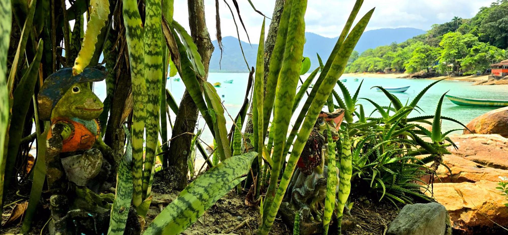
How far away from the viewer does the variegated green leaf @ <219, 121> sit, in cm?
~112.3 centimeters
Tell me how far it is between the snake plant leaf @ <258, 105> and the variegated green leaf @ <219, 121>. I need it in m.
~0.134 meters
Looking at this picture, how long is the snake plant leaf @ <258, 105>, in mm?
~561 millimeters
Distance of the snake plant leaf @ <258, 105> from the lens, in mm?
~1098 millimeters
